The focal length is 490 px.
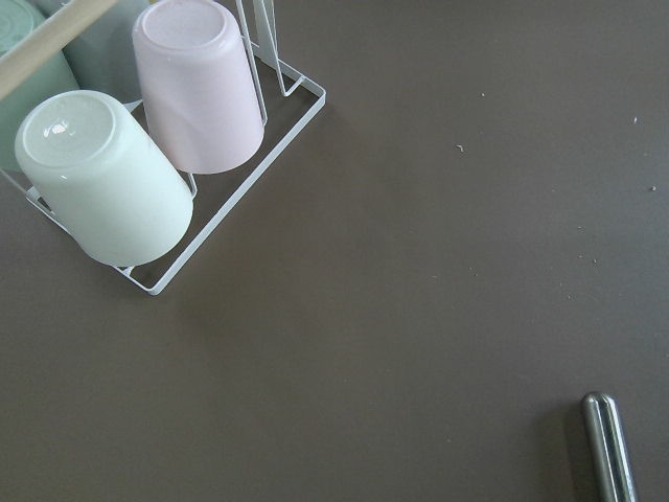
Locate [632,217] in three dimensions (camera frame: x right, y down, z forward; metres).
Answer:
(0.262, -0.032, 0.427)

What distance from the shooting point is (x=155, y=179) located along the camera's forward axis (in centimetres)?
26.6

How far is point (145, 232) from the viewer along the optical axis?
0.278m

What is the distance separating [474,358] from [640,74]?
0.338 metres

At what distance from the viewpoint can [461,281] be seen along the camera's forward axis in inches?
15.66

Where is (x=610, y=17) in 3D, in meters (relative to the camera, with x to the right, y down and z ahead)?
(0.285, -0.244, 0.499)

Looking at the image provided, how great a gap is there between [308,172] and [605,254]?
0.263 meters

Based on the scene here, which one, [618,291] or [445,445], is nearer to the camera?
[445,445]

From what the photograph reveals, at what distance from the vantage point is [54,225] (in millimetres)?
390

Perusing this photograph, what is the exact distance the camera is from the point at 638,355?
1.272 feet

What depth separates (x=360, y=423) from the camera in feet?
1.174

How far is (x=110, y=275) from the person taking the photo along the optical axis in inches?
14.97

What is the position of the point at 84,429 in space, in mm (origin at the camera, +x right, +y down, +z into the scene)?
(-178, 125, 344)

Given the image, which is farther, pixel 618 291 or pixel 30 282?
pixel 618 291

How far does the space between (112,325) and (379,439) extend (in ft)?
0.714

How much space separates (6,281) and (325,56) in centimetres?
33.3

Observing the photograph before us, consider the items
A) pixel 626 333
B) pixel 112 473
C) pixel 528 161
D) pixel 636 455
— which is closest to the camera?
pixel 112 473

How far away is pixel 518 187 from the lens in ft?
1.408

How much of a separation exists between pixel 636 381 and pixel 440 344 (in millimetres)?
157

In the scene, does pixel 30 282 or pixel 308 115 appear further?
pixel 308 115

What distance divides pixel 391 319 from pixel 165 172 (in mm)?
203

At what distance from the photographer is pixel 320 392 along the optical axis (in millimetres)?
363

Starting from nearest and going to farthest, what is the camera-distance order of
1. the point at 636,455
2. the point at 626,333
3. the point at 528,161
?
the point at 636,455
the point at 626,333
the point at 528,161
